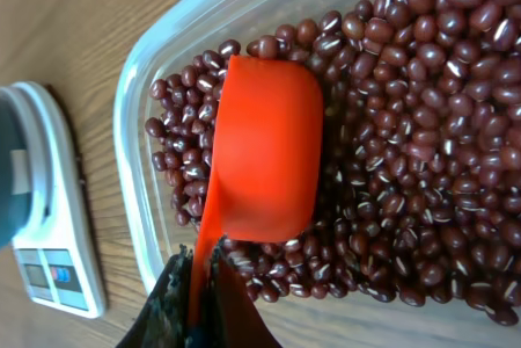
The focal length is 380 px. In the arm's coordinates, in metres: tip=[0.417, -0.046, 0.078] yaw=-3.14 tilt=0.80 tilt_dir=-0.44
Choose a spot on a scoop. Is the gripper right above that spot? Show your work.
Scoop: at (259, 207)
Going straight down, the gripper lands at: (310, 223)
Gap right in the picture: about 0.005 m (measured in the arm's xy plane; from this camera angle, the point appears left of the landing spot)
Gap up in the picture: about 0.015 m
Picture right, in the arm's axes = (cos(yaw), sin(yaw)) = (cos(-3.14), sin(-3.14)) = (-1.000, -0.002)
Picture up, in the arm's axes = (-sin(yaw), cos(yaw)) = (0.002, -1.000)
Move = gap right * picture right + gap up * picture up = 0.005 * (-1.000, -0.002) + 0.015 * (0.002, -1.000) = (-0.005, -0.015) m
Goal = tip + move = (0.417, -0.046) + (-0.005, -0.015) = (0.412, -0.061) m
Length of the move = sqrt((-0.005)^2 + (-0.015)^2) = 0.016 m
Lined up (within 0.02 m)? 0.016 < 0.02, so yes
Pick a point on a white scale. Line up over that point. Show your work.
White scale: at (53, 245)
Going straight down, the gripper lands at: (310, 223)
Gap right in the picture: about -0.255 m
Gap up in the picture: about -0.089 m
Picture right, in the arm's axes = (cos(yaw), sin(yaw)) = (cos(-3.14), sin(-3.14)) = (-1.000, -0.002)
Picture up, in the arm's axes = (-sin(yaw), cos(yaw)) = (0.002, -1.000)
Move = gap right * picture right + gap up * picture up = -0.255 * (-1.000, -0.002) + (-0.089) * (0.002, -1.000) = (0.255, 0.090) m
Goal = tip + move = (0.417, -0.046) + (0.255, 0.090) = (0.672, 0.044) m
Length of the move = sqrt(0.255^2 + 0.090^2) = 0.270 m
Lined up already (within 0.02 m)? 0.270 >= 0.02, so no
